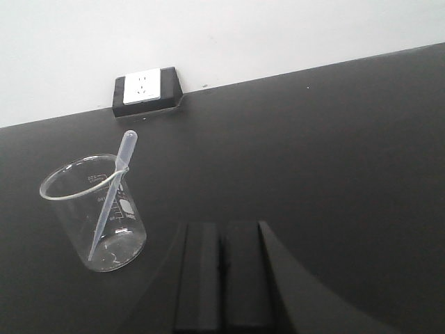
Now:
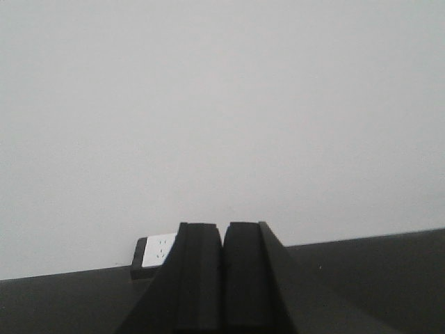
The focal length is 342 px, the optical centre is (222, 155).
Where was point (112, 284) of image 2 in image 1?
[95, 122]
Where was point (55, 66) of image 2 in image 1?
out of view
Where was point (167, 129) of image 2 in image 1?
out of view
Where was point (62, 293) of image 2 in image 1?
[45, 133]
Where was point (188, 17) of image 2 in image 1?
out of view
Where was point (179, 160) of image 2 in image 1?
out of view
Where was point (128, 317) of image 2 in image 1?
on the gripper
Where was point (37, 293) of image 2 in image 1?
[20, 136]
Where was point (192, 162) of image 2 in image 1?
out of view
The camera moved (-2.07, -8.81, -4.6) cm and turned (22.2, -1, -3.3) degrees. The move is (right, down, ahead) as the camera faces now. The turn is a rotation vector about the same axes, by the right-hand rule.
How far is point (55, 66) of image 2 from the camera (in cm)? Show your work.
Same point in image 1: out of view, so can't triangulate
Estimated depth ≈ 87.1 cm
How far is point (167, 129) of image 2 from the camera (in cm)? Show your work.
Same point in image 1: out of view, so can't triangulate
Estimated depth ≈ 86.4 cm
